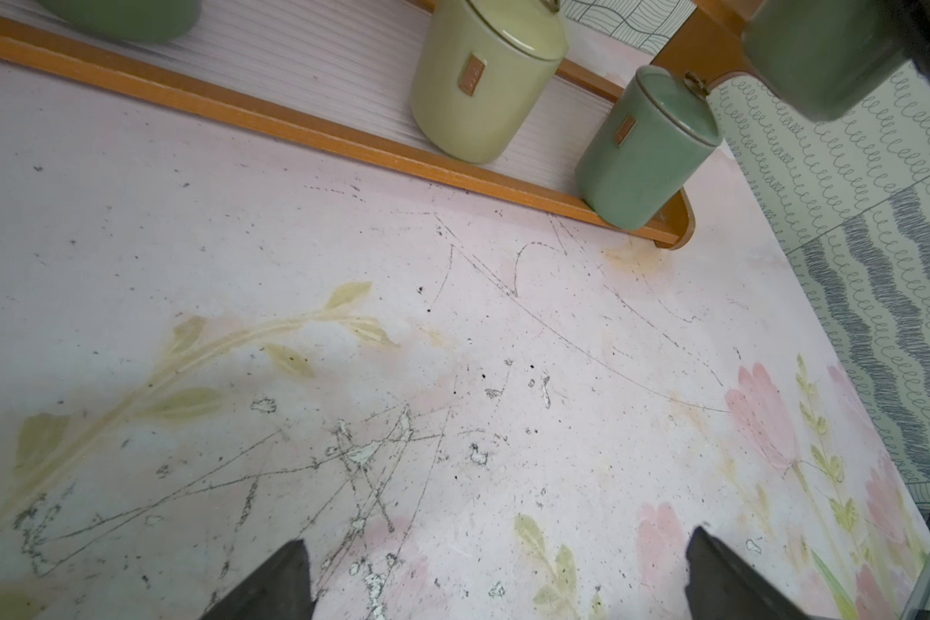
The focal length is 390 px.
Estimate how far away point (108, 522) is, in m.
0.144
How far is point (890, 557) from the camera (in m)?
0.416
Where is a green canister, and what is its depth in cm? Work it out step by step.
Position in the image: (655, 139)
Edges: (609, 113), (686, 179)
Size in pixels = sqrt((686 - 609)^2 + (179 - 113)^2) = 101 px
Physical size ≈ 7.4 cm
Depth = focal length * physical size / size in pixels = 390 * 7.4 / 101 = 28.6 cm
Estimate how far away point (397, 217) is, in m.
0.257
